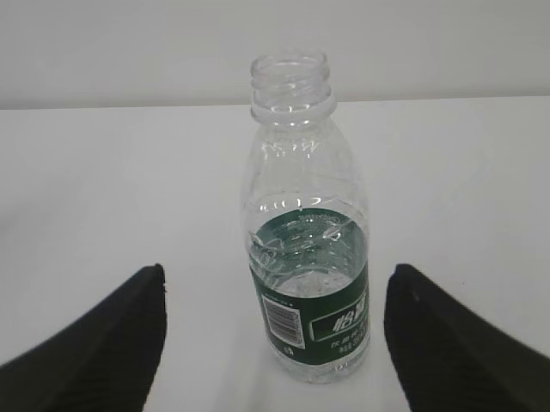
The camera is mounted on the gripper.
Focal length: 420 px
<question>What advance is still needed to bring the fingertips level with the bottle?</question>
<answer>58 millimeters</answer>
